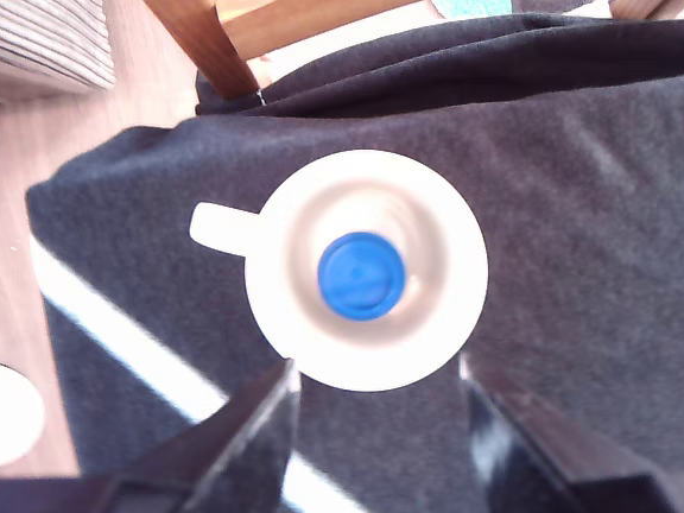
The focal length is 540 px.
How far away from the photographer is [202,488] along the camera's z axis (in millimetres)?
79

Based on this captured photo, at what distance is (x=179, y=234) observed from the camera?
26.0 centimetres

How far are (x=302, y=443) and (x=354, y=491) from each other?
0.04 meters

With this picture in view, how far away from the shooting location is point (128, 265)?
262 millimetres

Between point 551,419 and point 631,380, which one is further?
point 631,380

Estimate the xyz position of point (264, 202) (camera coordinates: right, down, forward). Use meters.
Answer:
(-0.037, -0.026, 0.258)

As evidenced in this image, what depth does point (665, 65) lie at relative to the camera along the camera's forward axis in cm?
27.4

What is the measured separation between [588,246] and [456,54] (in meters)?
0.12

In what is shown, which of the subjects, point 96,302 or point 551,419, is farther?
point 96,302

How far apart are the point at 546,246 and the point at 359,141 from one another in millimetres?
105

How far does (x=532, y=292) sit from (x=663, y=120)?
10.3cm

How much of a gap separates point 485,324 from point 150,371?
6.53 inches

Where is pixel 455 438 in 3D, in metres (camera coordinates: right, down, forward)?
(0.057, 0.092, 0.272)

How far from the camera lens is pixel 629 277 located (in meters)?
0.26

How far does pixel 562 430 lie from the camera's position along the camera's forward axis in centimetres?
9.0

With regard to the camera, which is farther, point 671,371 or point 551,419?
point 671,371

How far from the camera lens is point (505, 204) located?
0.26 meters

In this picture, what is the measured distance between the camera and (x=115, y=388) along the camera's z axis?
0.27 m

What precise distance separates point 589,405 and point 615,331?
39mm

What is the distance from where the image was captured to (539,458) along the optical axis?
8.4 centimetres

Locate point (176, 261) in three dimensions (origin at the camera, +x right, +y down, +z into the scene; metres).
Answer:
(-0.080, 0.003, 0.261)
